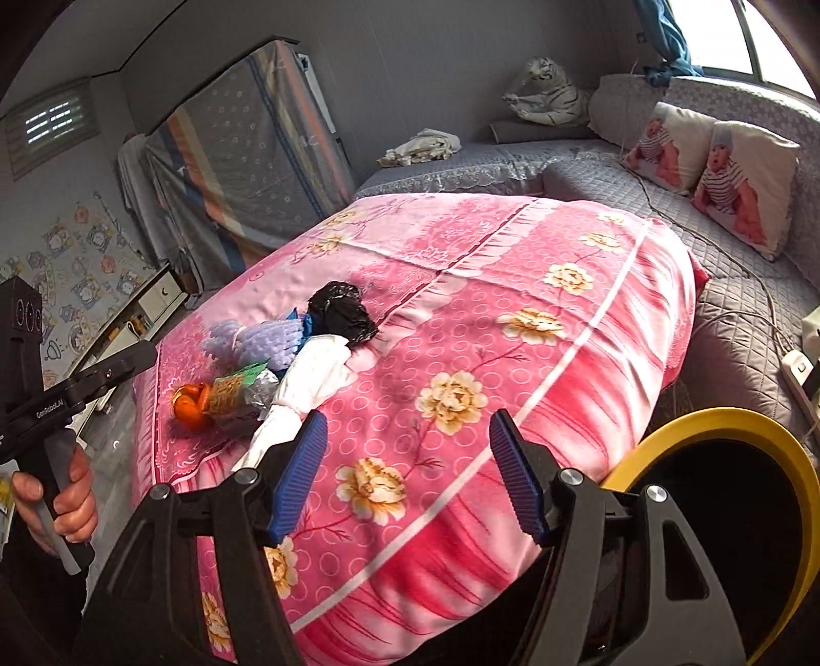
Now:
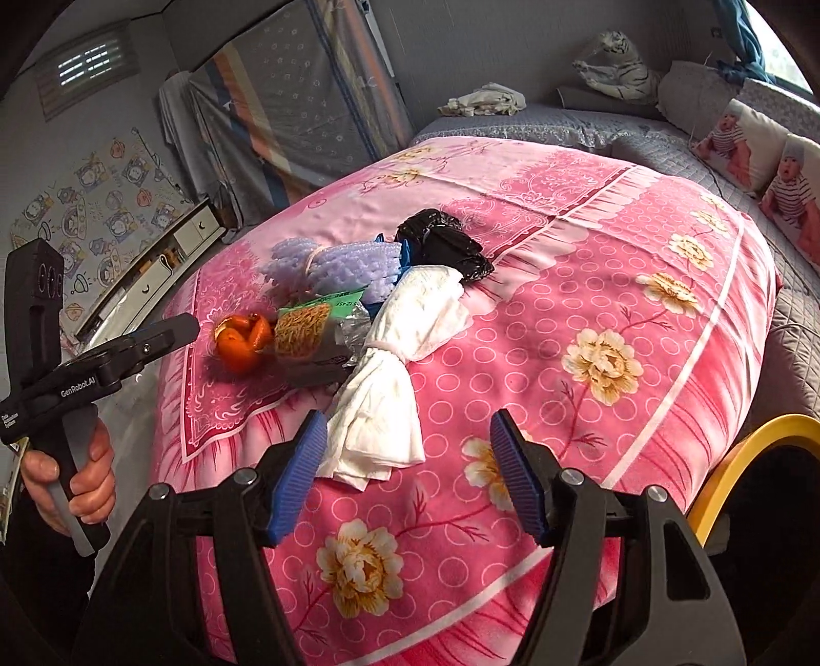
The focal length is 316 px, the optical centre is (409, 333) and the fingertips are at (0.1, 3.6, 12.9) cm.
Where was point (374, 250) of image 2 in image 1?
[278, 328]
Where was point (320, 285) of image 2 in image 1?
[242, 358]
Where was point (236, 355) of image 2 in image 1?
[190, 417]
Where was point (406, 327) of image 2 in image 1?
[300, 387]
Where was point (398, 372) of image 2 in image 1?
[292, 422]
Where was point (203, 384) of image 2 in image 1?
[167, 441]
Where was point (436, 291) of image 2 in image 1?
[324, 356]
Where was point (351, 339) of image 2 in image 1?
[263, 398]
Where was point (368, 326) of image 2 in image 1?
[276, 387]
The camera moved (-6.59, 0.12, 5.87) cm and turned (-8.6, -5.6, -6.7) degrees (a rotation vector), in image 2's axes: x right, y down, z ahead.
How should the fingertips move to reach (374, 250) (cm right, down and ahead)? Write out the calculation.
In image 1: (278, 328)
Lens distortion: too large to triangulate
Depth ~ 22.7 cm
Right of the camera ~ -2.6 cm
Down from the camera ~ -6.1 cm
From the fingertips = (right, down, depth) - fingertips = (-2.6, -6.1, 22.7) - (0.1, 3.6, 12.9) = (-2.7, -9.7, 9.8) cm
Between the fingers? no
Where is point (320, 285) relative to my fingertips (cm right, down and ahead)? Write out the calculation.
In image 1: (242, 358)
Lens distortion: too large to triangulate
Depth ~ 22.5 cm
Right of the camera ~ -6.6 cm
Down from the camera ~ -3.6 cm
From the fingertips = (right, down, depth) - fingertips = (-6.6, -3.6, 22.5) - (0.1, 3.6, 12.9) = (-6.7, -7.2, 9.6) cm
Between the fingers? no
